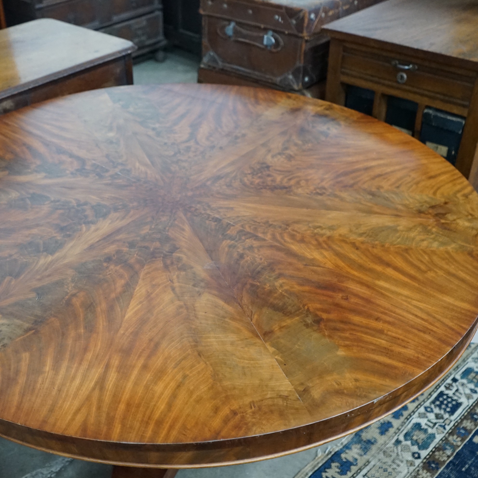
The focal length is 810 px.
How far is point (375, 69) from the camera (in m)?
2.372
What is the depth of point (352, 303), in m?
1.565
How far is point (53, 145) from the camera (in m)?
2.032
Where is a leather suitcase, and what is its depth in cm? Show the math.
Position in the image: (250, 82)
Edge pixels: (197, 74), (324, 92)
Apparent size = √((324 - 197)² + (92 - 74)²) = 128 px
True size ≈ 46.7 cm
Distance from the camera = focal length × true size / apparent size = 810 × 46.7 / 128 = 295.5 cm
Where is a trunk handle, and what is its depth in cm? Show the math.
Position in the image: (251, 37)
Edge pixels: (217, 28), (282, 45)
Apparent size = √((282 - 217)² + (45 - 28)²) = 67 px
True size ≈ 23.2 cm
Distance from the camera = focal length × true size / apparent size = 810 × 23.2 / 67 = 280.5 cm
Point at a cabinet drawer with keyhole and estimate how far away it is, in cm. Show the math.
Position in the image: (407, 74)
Edge pixels: (342, 59), (471, 90)
Apparent size = √((471 - 342)² + (90 - 59)²) = 133 px
True size ≈ 37.7 cm
Distance from the camera = focal length × true size / apparent size = 810 × 37.7 / 133 = 229.6 cm
